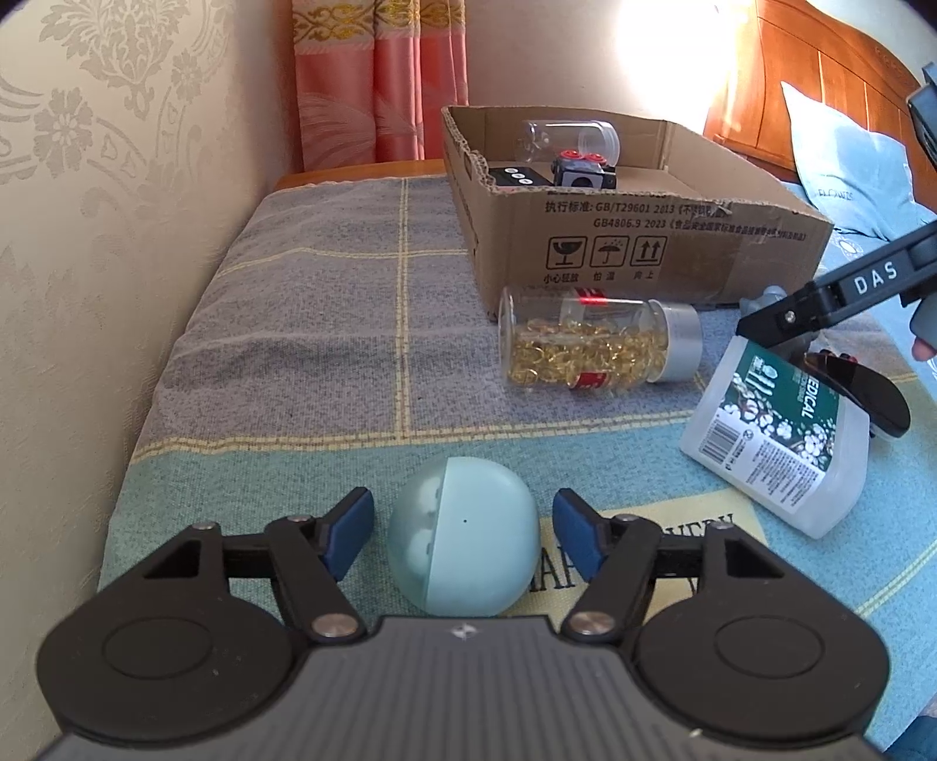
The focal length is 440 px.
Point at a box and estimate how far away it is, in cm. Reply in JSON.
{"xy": [645, 245], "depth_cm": 20.5}
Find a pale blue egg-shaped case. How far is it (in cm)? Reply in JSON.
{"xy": [469, 551], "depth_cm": 12.3}
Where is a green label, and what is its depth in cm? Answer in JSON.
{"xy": [773, 445], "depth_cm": 13.5}
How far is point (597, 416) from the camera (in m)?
0.192
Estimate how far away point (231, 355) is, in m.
0.201
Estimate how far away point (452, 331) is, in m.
0.226
